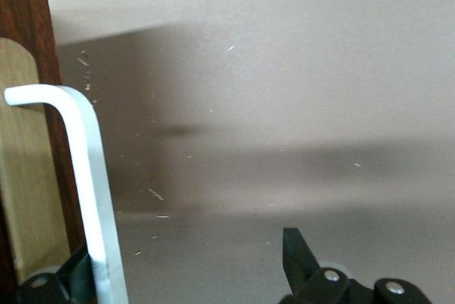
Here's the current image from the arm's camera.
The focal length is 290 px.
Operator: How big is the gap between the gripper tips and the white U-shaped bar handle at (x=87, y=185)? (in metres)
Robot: 0.076 m.
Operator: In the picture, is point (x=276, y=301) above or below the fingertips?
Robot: Below.
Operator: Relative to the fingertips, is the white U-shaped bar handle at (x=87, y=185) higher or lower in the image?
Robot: Higher.
